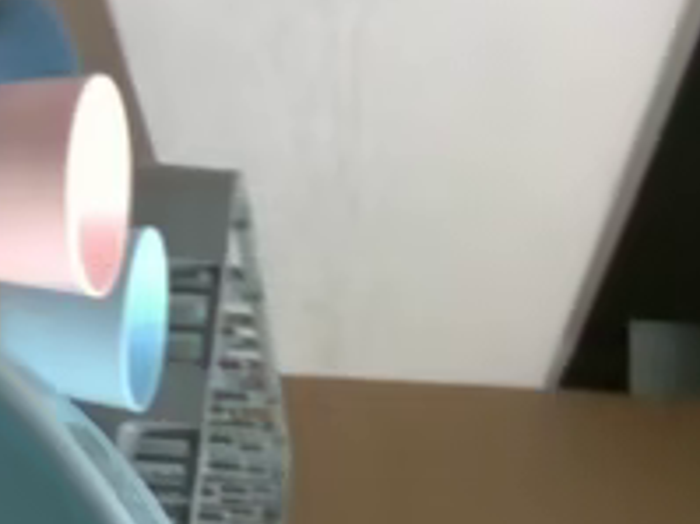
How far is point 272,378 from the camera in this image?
0.87 meters

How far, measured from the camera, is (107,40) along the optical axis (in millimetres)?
730

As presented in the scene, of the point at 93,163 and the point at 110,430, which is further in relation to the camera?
the point at 110,430

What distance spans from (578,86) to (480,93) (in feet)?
0.22

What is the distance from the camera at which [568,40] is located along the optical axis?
773 mm

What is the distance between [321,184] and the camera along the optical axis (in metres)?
0.92

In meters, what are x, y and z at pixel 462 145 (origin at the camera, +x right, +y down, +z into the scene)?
(0.080, -0.084, 0.874)

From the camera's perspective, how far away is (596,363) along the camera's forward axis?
1.23 m

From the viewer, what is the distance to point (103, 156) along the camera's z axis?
0.41 metres

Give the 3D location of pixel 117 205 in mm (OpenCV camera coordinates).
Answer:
(-87, -20, 421)

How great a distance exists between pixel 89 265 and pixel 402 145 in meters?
0.50

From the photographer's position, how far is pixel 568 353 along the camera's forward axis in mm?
1206

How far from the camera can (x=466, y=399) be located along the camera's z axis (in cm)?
127.0

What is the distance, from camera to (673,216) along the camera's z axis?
3.192ft

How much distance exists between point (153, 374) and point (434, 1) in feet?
1.16

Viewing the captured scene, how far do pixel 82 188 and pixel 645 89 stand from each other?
515 mm

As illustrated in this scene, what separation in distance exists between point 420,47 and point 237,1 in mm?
126

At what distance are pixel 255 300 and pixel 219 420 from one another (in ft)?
0.30

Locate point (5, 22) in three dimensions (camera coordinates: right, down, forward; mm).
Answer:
(-131, -90, 430)
